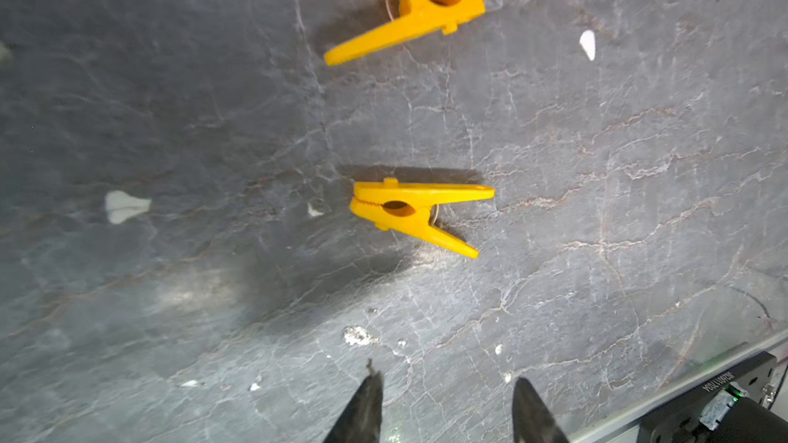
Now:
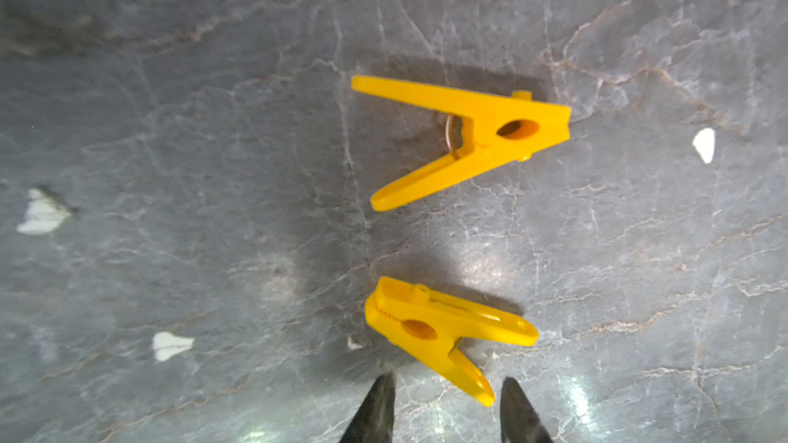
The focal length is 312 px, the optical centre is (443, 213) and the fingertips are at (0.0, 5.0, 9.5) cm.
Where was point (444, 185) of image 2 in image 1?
[387, 42]
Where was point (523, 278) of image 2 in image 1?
[460, 152]
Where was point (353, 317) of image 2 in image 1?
[312, 182]
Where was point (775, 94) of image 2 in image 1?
[632, 8]
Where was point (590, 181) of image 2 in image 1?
[506, 66]
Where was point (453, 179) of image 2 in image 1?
[395, 37]
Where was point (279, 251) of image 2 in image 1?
[237, 110]
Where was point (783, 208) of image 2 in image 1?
[648, 104]
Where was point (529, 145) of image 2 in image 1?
[455, 13]
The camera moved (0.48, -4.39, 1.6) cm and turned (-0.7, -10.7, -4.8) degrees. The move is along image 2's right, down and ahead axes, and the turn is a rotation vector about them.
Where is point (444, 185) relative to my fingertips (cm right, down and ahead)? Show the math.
In image 1: (387, 42)
Lens distortion: small
Without the rotation = (387, 42) rotated by (0.7, 10.7, 4.8) degrees = (460, 37)
Disparity in y = 37 - 185 = -148 px
Pixels from centre = 37 - 213 = -176 px
Depth = (focal length · move down - pixels from centre · move ahead) / disparity = (312 · (-4.39) - (-176) · 1.6) / (-148) = (-1369.68 - (-281.6)) / (-148) = -1088.08 / (-148) = 7.4 cm
Right of the camera = (x - centre x) · depth / focal length = (444 - 443) · 7.4 / 312 = 0.0 cm
Down from the camera = (y - centre y) · depth / focal length = (185 - 213) · 7.4 / 312 = -0.7 cm
From the fingertips = (right, down, depth) - fingertips = (0.0, -0.7, 7.4) - (0.0, 5.0, 9.5) = (0.0, -5.7, -2.1) cm
Between the fingers? no
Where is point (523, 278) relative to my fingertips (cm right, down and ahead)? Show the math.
In image 1: (460, 152)
Lens distortion: small
Without the rotation = (460, 152) rotated by (0.7, 10.7, 4.8) degrees = (525, 150)
Disparity in y = 150 - 278 = -128 px
Pixels from centre = 150 - 213 = -63 px
Depth = (focal length · move down - pixels from centre · move ahead) / disparity = (312 · (-4.39) - (-63) · 1.6) / (-128) = (-1369.68 - (-100.8)) / (-128) = -1268.88 / (-128) = 9.9 cm
Right of the camera ≈ 2.5 cm
Down from the camera ≈ 1.9 cm
From the fingertips = (right, down, depth) - fingertips = (2.5, 1.9, 9.9) - (0.0, 5.0, 9.5) = (2.5, -3.1, 0.4) cm
Between the fingers? no
